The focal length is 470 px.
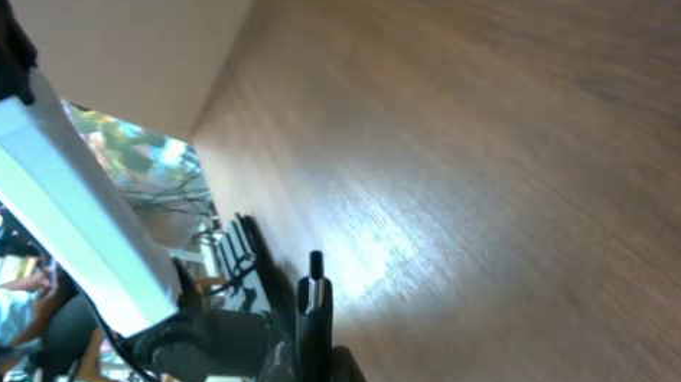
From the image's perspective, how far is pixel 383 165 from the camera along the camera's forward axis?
437 mm

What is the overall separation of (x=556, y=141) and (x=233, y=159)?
1.629ft

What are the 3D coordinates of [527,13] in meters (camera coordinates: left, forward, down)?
(-0.139, 0.354, -0.132)

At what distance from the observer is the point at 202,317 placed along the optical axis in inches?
15.33

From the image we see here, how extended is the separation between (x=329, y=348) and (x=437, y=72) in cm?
35.9

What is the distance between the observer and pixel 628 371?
9.70 inches

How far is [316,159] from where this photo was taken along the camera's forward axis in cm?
52.7

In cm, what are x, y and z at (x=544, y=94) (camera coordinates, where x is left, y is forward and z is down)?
(-14.0, 32.6, -6.6)

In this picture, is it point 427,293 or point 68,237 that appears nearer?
point 68,237

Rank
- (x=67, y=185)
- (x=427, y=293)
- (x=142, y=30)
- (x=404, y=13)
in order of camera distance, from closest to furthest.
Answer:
(x=67, y=185) → (x=427, y=293) → (x=404, y=13) → (x=142, y=30)

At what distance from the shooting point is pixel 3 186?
0.257 m

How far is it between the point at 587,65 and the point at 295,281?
333mm

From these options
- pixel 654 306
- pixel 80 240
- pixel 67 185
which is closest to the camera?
pixel 654 306

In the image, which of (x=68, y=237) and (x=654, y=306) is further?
(x=68, y=237)

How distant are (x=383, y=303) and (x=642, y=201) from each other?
0.204 meters

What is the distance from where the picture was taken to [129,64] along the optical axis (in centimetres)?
79.3

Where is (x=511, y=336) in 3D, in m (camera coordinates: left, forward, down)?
(-0.108, 0.299, 0.093)

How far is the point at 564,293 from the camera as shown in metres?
0.281

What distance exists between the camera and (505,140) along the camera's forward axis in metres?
0.341

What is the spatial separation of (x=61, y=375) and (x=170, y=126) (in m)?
1.028

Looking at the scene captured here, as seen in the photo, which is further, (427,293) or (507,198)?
(427,293)

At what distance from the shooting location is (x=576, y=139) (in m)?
0.301

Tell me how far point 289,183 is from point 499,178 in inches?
11.15
